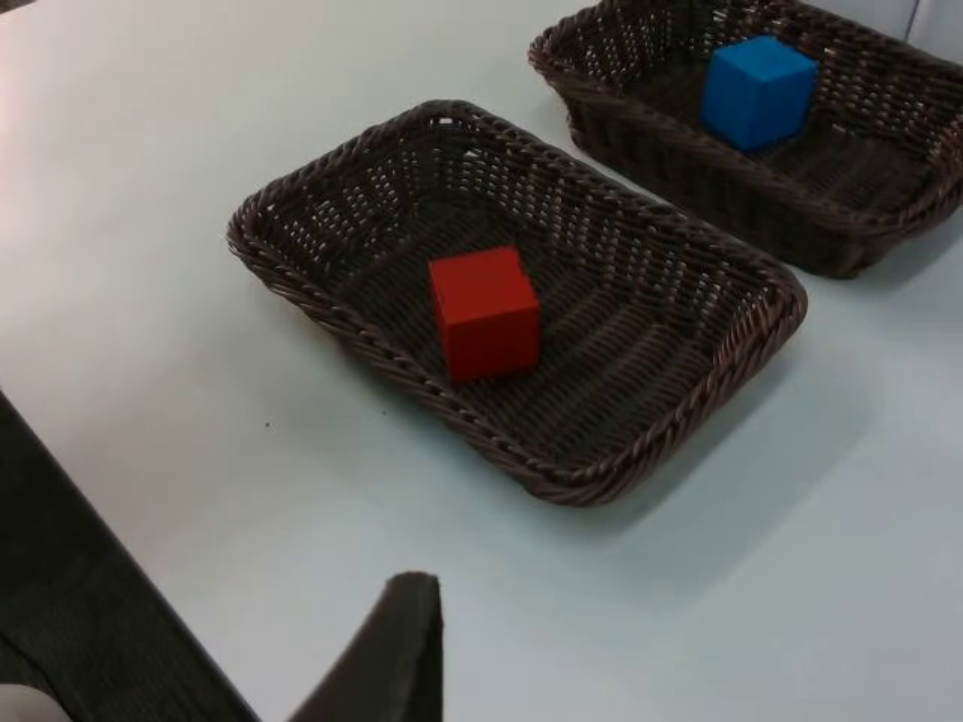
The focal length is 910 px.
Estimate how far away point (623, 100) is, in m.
0.583
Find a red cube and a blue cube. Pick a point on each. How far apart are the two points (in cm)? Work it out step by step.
Red cube: at (482, 313), depth ~ 47.3 cm
Blue cube: at (759, 91), depth ~ 59.5 cm
Gap across the image ~ 23.5 cm
Depth gap = 59.5 - 47.3 = 12.2 cm
Straight-line distance = sqrt(gap across the image**2 + depth gap**2) = sqrt(23.5**2 + 12.2**2) = 26.5 cm
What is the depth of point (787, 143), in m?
0.640
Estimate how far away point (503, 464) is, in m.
0.418
